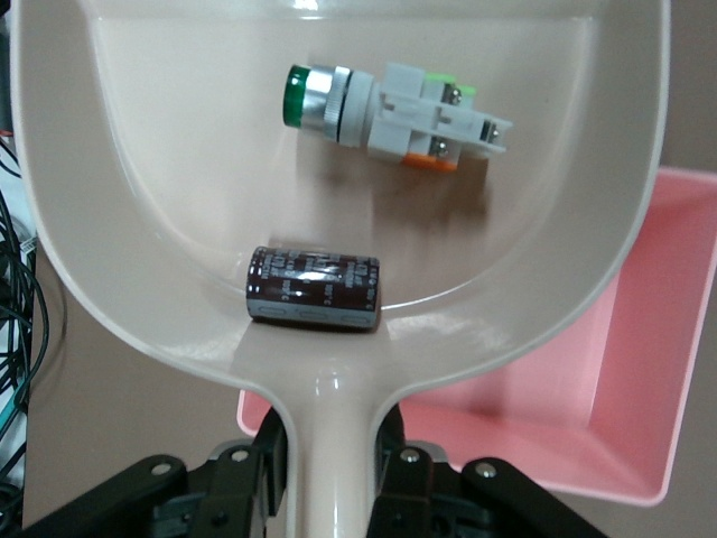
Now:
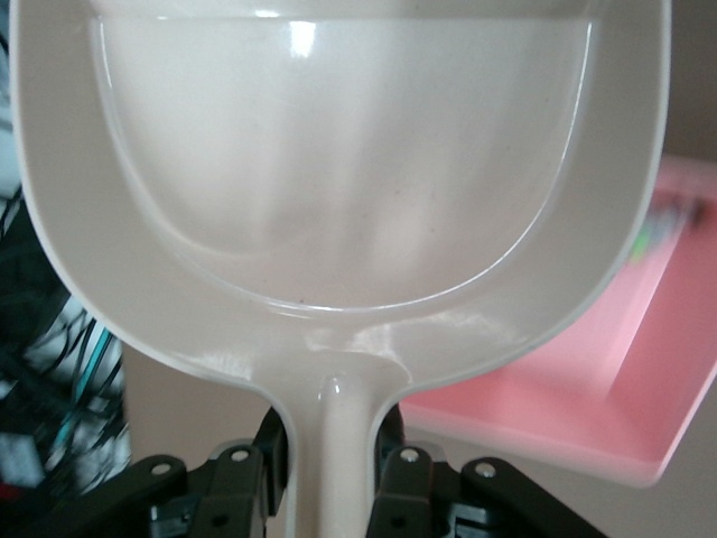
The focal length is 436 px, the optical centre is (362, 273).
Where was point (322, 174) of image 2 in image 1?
[269, 99]
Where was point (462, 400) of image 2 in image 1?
[437, 433]
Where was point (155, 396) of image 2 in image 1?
[71, 477]
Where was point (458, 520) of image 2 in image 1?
on the gripper
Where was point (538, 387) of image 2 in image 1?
[517, 416]
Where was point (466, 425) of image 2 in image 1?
hidden
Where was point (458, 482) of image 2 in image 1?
on the gripper
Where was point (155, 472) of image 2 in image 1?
on the gripper
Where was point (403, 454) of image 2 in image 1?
on the gripper
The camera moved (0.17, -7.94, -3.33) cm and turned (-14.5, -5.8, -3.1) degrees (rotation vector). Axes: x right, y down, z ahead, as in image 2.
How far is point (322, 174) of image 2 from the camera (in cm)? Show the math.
Match in image 1: (269, 99)
Lens distortion: small
With the camera's turn undone = (269, 99) rotated by (14.5, 5.8, 3.1) degrees = (318, -47)
Parallax in y = -47 - 174 = -221 px
Pixels from centre = -47 - 273 = -320 px
Depth = (focal length * move down - pixels from centre * move ahead) / parallax = (436 * (-7.94) - (-320) * (-3.33)) / (-221) = (-3461.84 - 1065.6) / (-221) = -4527.44 / (-221) = 20.5 cm
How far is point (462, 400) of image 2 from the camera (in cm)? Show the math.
Match in image 1: (437, 433)
Lens distortion: small
With the camera's turn undone = (437, 433) rotated by (14.5, 5.8, 3.1) degrees = (472, 323)
Parallax in y = 323 - 400 = -77 px
Pixels from centre = 323 - 273 = 50 px
Depth = (focal length * move down - pixels from centre * move ahead) / parallax = (436 * (-7.94) - 50 * (-3.33)) / (-77) = (-3461.84 - (-166.5)) / (-77) = -3295.34 / (-77) = 42.8 cm
